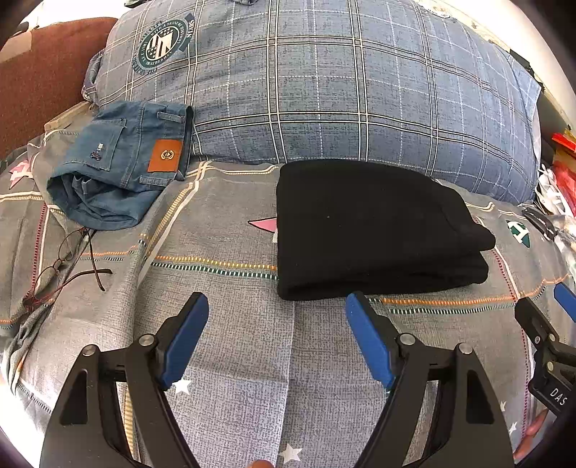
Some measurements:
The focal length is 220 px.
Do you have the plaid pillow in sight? yes
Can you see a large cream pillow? no
